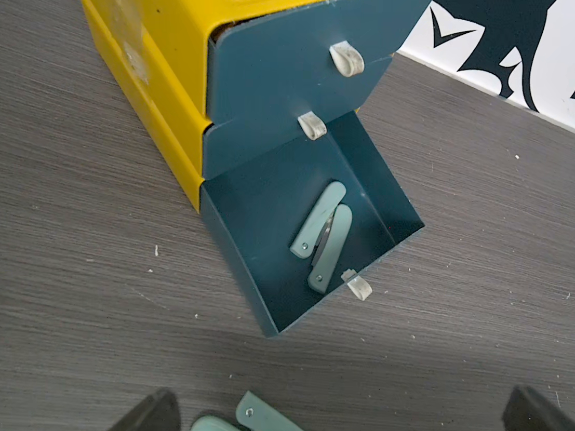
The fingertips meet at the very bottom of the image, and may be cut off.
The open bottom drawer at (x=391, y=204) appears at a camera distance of 39.7 cm.
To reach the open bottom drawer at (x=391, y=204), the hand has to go right.
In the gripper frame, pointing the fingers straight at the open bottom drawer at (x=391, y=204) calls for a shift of 6.4 cm right and 8.3 cm down.
